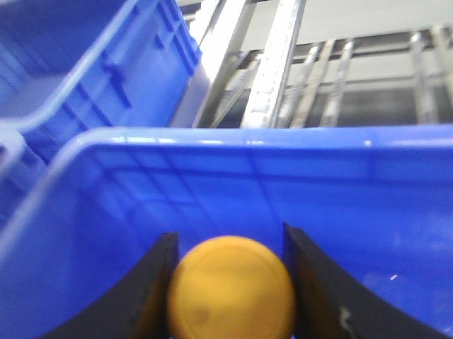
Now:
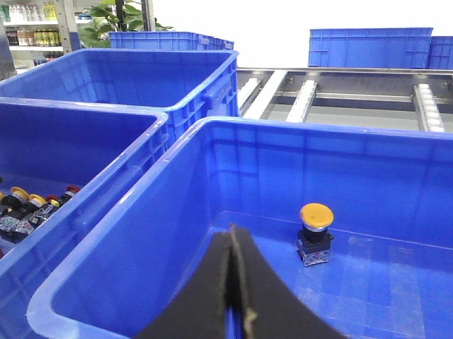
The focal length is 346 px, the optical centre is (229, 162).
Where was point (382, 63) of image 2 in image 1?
out of view
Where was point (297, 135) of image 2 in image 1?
[235, 156]
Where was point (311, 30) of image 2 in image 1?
out of view
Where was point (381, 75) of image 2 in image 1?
out of view
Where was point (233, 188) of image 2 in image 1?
[175, 218]
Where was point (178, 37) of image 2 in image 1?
out of view
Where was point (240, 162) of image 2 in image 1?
[165, 190]
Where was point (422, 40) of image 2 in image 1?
out of view
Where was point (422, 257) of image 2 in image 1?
out of view
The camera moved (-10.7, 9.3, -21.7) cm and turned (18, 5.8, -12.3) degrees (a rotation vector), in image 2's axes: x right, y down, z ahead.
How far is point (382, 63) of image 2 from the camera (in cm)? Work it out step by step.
Same point in image 1: out of view, so can't triangulate
Estimated depth: about 114.0 cm
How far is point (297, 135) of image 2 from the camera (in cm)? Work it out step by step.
Same point in image 1: (235, 156)
Lens distortion: small
Corrected for the turn = (235, 156) rotated by (-18, -5.8, 12.3) degrees = (188, 265)
Parallax in y = 265 - 135 = 130 px
Pixels from centre = 265 - 162 = 103 px
Depth = (focal length * move down - pixels from centre * move ahead) / parallax = (346 * 9.3 - 103 * (-21.7)) / 130 = (3217.8 - (-2235.1)) / 130 = 5452.9 / 130 = 41.9 cm
